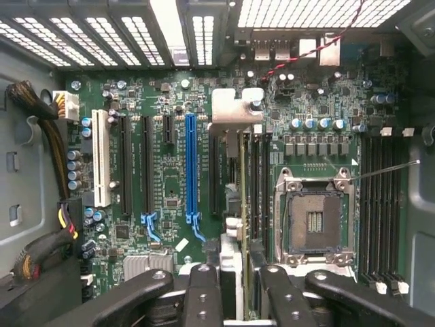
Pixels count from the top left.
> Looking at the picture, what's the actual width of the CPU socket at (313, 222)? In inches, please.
3.0
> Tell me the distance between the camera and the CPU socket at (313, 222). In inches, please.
10.0
